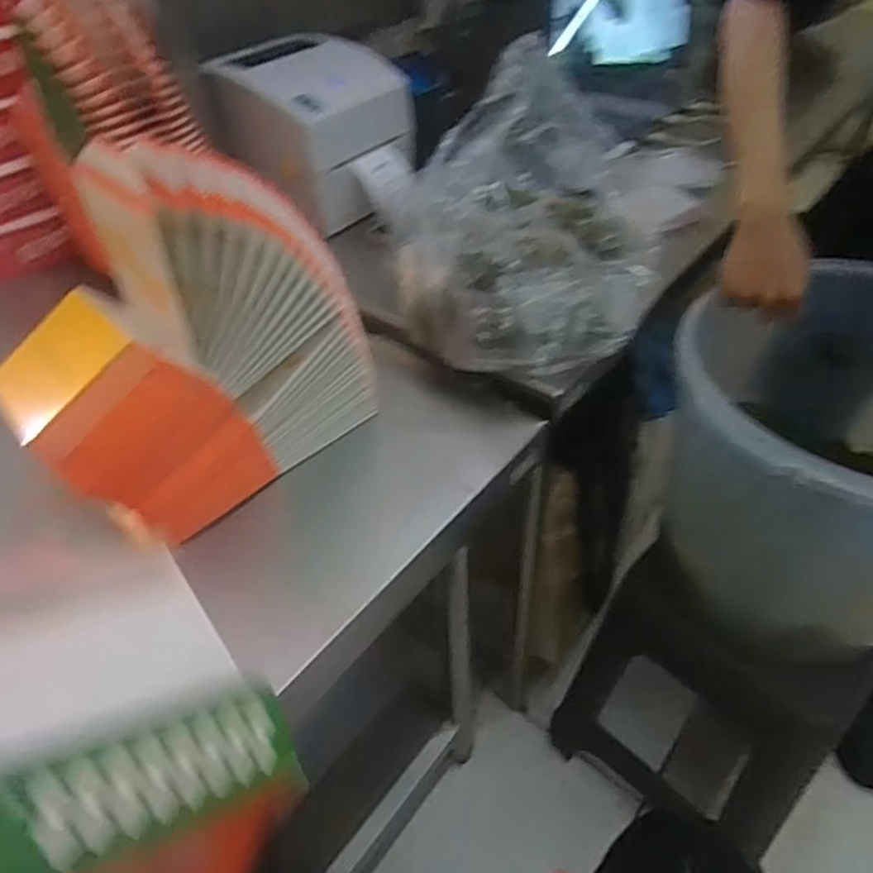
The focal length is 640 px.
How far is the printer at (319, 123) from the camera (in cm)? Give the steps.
Edges: (202, 64), (371, 213)
Actual size ~ 27.6 cm
Apparent size = sqrt((371 - 202)**2 + (213 - 64)**2) = 225 px
Distance = focal length * actual size / apparent size = 640 * 27.6 / 225 = 78.5 cm
